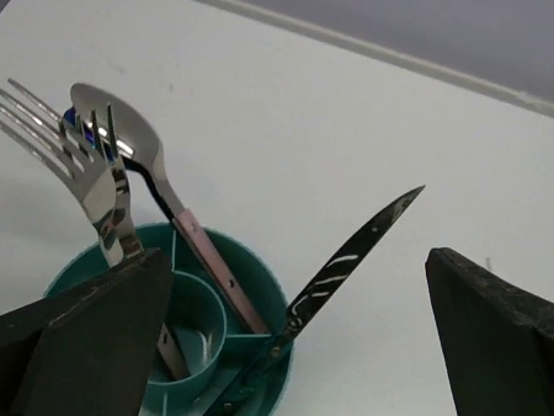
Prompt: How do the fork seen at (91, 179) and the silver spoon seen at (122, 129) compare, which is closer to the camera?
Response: fork

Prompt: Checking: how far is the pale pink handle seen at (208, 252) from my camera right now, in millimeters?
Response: 312

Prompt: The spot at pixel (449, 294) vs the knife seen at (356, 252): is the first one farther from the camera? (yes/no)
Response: no

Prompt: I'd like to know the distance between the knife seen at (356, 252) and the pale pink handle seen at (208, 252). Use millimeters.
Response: 98

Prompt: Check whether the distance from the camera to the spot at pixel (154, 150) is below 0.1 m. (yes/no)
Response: no

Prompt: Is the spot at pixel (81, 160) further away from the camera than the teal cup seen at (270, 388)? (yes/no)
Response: no

